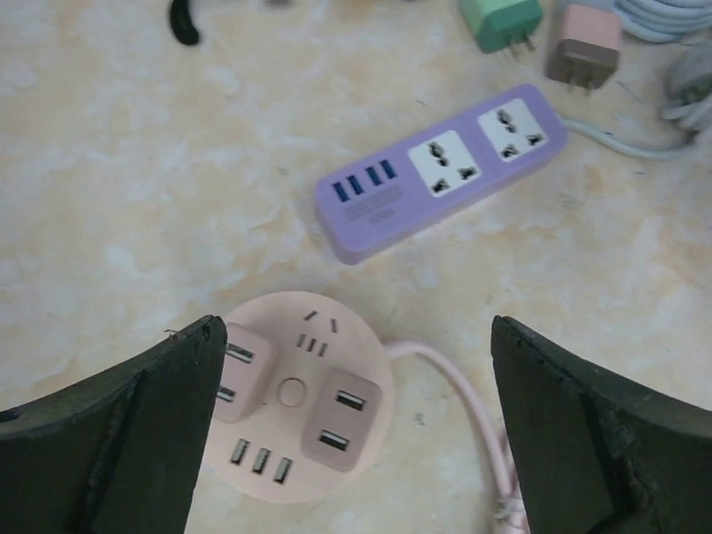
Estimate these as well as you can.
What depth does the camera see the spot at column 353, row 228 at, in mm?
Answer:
Roughly 271 mm
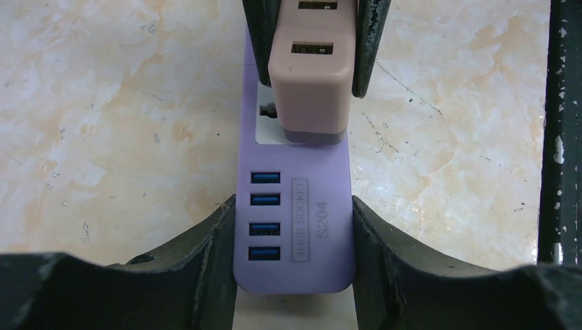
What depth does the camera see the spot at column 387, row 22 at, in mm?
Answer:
Roughly 210 mm
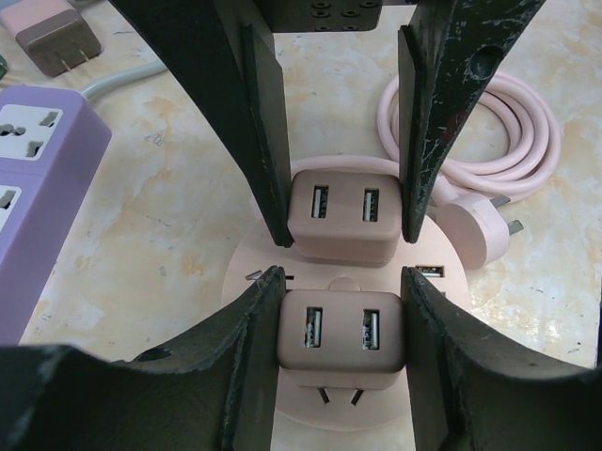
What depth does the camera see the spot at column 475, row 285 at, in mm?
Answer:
Roughly 202 mm
